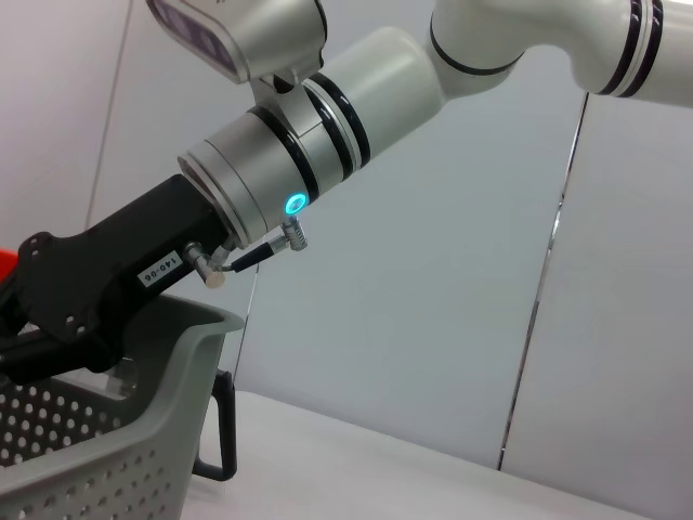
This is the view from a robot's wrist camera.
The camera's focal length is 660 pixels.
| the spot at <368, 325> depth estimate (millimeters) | 894 |
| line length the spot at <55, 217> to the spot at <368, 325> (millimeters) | 456 |
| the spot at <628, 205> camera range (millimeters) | 801 |
